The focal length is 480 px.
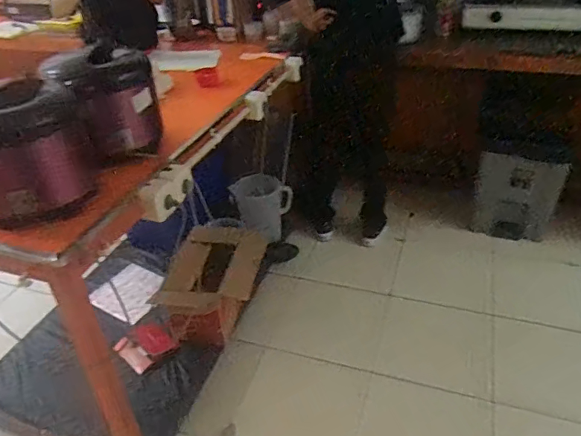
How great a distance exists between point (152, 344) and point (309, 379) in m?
0.554

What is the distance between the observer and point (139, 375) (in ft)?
5.092

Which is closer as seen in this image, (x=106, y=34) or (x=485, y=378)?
(x=485, y=378)

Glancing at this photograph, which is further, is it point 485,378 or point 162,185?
point 485,378

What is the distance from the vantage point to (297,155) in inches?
84.16

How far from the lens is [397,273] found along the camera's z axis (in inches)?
84.99

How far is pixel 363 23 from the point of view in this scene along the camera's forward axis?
1.817 metres

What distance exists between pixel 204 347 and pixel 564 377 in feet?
3.889

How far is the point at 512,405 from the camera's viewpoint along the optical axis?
1534 mm

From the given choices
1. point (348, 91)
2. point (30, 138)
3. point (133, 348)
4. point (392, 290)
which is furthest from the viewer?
point (392, 290)

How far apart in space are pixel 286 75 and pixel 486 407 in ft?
4.498

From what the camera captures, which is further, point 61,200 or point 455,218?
point 455,218

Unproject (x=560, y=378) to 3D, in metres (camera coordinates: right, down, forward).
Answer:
(0.876, 0.521, 1.545)

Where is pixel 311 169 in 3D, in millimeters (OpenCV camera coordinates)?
(95, -219, 2149)

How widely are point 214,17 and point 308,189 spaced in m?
0.900

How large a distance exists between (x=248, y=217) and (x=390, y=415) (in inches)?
34.99

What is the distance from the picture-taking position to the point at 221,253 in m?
1.722

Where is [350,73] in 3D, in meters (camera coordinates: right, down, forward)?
(0.242, -0.584, 1.926)

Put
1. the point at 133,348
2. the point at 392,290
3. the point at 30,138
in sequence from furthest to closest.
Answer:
the point at 392,290 > the point at 133,348 > the point at 30,138

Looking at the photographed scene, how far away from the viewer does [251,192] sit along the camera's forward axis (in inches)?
76.56

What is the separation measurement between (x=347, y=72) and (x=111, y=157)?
1091mm

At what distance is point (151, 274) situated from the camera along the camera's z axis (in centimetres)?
191.6

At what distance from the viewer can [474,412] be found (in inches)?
61.37
